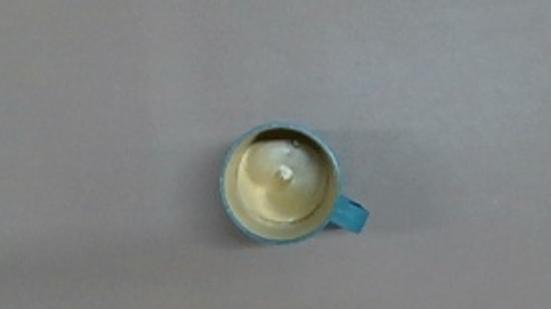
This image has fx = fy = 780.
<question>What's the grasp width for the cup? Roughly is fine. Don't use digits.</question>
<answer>Nine centimetres</answer>
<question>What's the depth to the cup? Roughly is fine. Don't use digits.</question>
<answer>Sixty-one centimetres</answer>
